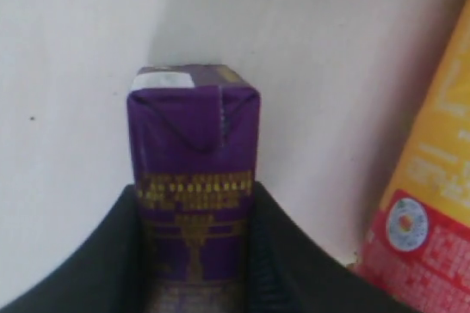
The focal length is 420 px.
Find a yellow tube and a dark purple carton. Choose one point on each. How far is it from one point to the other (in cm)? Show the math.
Yellow tube: at (428, 214), depth ~ 10.5 cm
Dark purple carton: at (194, 132), depth ~ 9.0 cm
Difference in the image plane ~ 6.1 cm
Depth difference = 10.5 - 9.0 = 1.5 cm
Total distance = sqrt(difference in the image plane**2 + depth difference**2) = sqrt(6.1**2 + 1.5**2) = 6.3 cm
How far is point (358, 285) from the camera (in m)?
0.07
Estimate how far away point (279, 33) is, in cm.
14.7
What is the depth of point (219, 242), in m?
0.10
